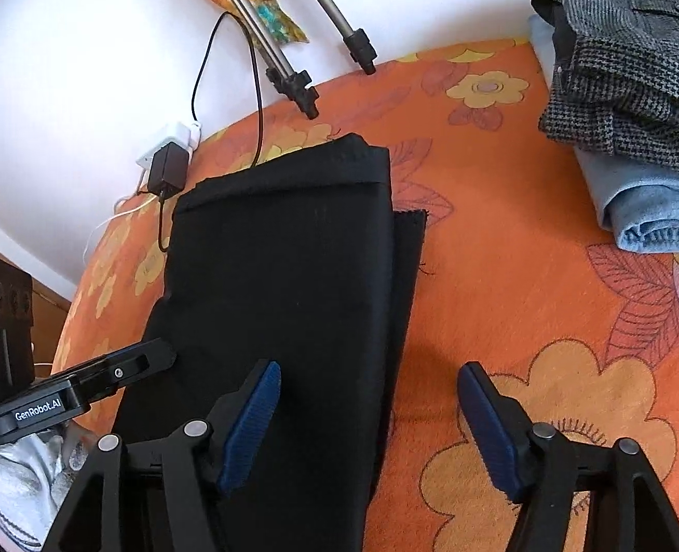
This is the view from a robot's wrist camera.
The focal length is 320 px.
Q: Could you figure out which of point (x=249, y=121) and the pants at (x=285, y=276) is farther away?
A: Looks like point (x=249, y=121).
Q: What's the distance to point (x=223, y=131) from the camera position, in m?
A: That's 0.421 m.
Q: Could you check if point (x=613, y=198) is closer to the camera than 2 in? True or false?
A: false
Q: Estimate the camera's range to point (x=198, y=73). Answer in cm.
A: It's 34.2 cm away.
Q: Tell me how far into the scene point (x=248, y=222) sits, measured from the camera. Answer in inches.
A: About 6.7 in.
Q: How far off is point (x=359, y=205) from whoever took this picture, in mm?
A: That's 142 mm.
